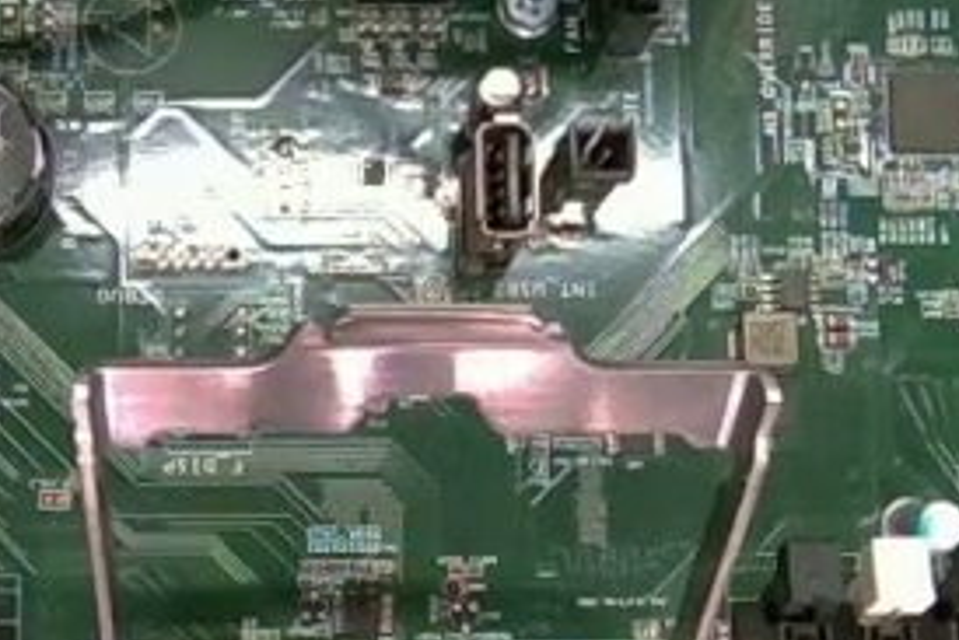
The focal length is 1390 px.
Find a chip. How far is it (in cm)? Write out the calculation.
Location: (925, 99)
Edge pixels: (932, 68), (932, 155)
Size in pixels = 155 - 68 = 87 px
Physical size ≈ 1.1 cm
Depth = focal length · physical size / size in pixels = 1390 · 1.1 / 87 = 17.6 cm
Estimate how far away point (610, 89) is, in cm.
17.6
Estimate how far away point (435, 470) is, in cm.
17.1
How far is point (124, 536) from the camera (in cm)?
16.9
